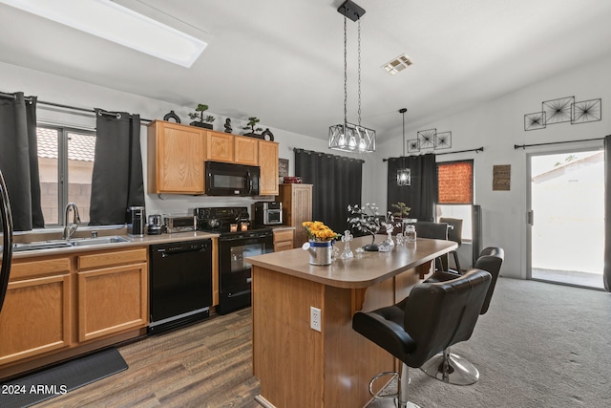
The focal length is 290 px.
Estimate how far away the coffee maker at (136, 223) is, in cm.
306.2
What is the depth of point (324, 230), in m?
1.779
